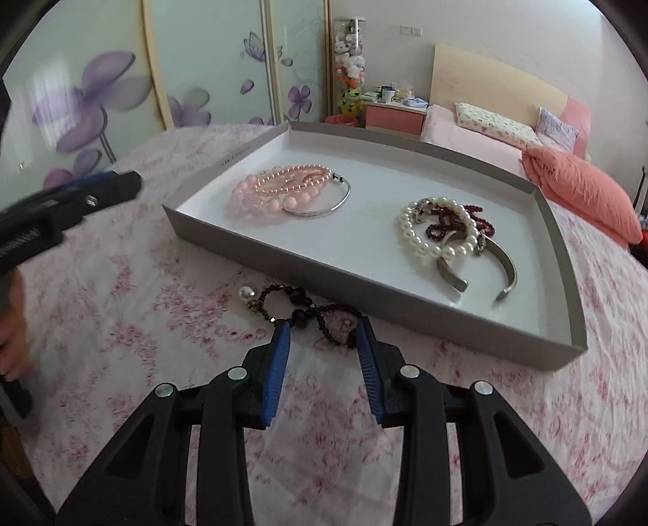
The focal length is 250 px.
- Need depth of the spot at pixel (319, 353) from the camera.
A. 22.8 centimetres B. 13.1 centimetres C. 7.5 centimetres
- B.
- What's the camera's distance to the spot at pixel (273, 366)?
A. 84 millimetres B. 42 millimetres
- A.
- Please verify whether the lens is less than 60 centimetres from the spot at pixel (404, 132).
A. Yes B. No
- B.
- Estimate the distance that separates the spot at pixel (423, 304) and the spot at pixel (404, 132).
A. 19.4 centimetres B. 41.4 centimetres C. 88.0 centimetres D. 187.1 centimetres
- D.
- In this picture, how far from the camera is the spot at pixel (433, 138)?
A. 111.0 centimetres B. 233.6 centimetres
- A.
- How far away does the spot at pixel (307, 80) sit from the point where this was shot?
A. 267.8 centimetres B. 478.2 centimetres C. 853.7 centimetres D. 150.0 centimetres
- D.
